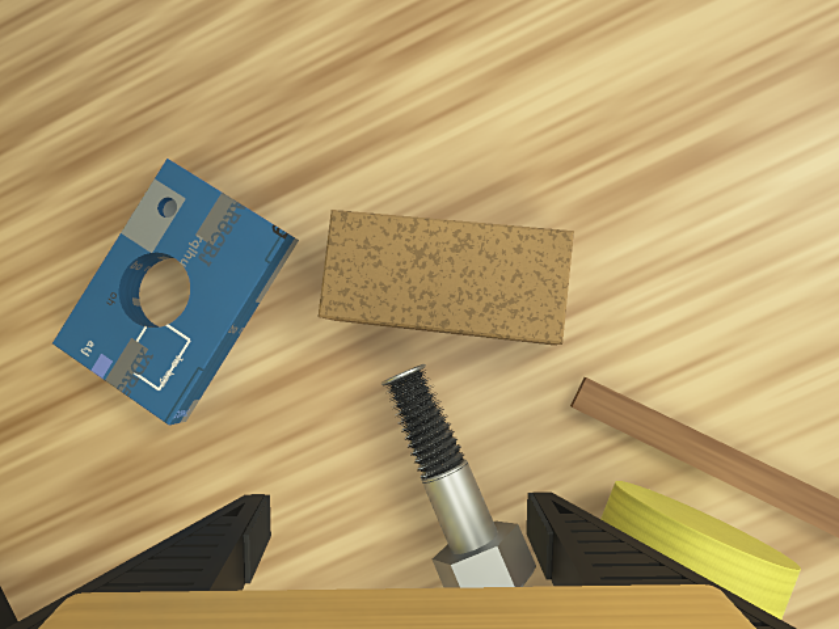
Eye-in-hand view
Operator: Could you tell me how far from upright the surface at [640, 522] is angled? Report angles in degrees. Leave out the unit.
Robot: 35
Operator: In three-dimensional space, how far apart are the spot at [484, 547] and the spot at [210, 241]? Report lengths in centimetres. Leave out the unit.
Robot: 13.1
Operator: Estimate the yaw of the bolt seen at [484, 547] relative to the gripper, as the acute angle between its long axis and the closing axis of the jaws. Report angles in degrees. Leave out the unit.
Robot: 66
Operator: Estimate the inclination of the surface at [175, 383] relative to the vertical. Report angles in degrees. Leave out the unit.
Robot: 90
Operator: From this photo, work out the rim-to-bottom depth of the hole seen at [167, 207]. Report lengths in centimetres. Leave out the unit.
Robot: 0.3
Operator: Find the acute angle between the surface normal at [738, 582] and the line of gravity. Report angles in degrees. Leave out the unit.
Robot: 5
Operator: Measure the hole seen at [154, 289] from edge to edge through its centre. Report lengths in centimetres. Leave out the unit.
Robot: 2.6
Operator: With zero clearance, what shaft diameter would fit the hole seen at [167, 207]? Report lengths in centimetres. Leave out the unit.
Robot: 0.7
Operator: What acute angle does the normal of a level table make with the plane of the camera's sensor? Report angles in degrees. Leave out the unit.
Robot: 83
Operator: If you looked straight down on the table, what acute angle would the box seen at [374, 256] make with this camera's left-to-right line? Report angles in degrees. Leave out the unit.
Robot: 7
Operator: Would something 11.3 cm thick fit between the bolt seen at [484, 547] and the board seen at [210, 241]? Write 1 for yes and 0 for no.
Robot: 0
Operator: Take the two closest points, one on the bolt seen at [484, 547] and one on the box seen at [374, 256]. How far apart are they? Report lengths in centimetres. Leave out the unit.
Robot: 1.1
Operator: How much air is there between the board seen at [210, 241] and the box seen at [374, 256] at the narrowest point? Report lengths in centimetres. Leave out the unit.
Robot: 1.7
